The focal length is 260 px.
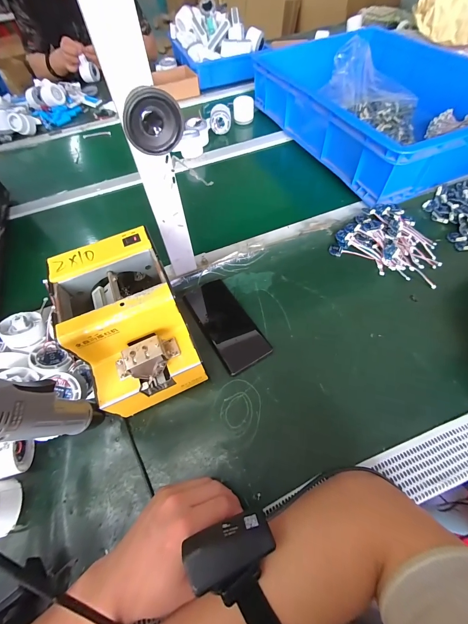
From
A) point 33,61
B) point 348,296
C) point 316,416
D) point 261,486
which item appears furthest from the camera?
point 33,61

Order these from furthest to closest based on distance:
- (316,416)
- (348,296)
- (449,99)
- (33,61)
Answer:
(33,61) → (449,99) → (348,296) → (316,416)

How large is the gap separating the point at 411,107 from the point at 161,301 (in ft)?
2.595

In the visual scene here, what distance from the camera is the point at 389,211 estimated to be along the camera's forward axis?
0.498 metres

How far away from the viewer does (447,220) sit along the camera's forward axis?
499mm

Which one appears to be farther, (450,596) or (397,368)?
(397,368)

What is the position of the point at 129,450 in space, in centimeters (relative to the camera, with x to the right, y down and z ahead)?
(-13.4, 17.6, 33.6)

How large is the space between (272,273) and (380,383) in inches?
9.23

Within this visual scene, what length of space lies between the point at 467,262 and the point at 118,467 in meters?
0.634

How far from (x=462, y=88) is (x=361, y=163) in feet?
1.372

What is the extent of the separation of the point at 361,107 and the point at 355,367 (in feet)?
2.169

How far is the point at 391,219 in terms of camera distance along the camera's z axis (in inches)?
18.85

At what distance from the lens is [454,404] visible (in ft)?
1.150

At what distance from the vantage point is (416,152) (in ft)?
1.411

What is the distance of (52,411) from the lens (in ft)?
0.711

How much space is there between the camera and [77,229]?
0.797 m

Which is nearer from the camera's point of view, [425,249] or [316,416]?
[316,416]

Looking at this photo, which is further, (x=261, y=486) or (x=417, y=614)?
(x=261, y=486)

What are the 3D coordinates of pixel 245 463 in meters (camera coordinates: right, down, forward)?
(0.014, 0.184, 0.325)

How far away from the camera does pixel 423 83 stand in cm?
68.0

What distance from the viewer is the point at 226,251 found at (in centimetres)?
49.1

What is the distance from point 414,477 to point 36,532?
43.4 centimetres

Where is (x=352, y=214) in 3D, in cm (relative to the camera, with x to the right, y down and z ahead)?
(23.2, -19.3, 50.6)
